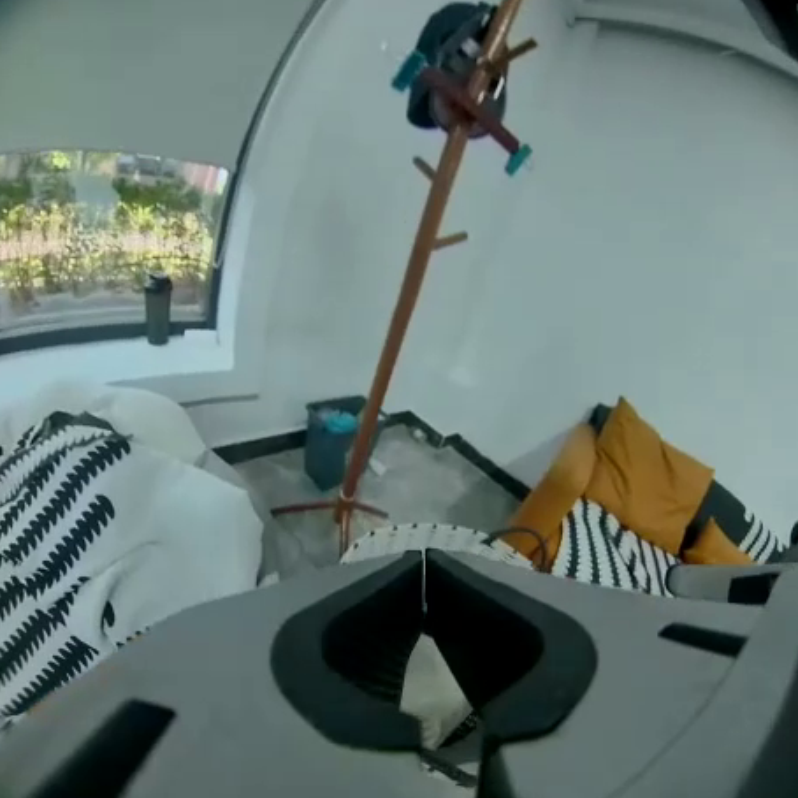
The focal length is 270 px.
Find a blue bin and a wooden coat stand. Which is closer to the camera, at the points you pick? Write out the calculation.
Blue bin: at (326, 447), depth ~ 82.8 cm
Wooden coat stand: at (443, 178), depth ~ 32.3 cm
Comparison: 32.3 < 82.8
Closer to the camera: wooden coat stand
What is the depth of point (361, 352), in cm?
100.4
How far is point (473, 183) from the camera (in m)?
0.84
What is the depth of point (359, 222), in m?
0.69
